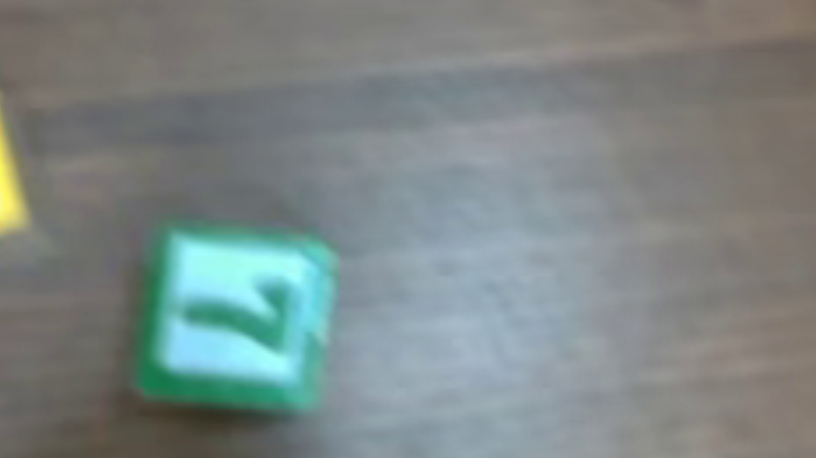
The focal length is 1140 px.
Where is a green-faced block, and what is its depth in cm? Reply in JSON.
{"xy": [232, 344], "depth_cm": 19.1}
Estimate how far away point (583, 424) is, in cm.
23.6
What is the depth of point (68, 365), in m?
0.21
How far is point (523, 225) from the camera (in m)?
0.24
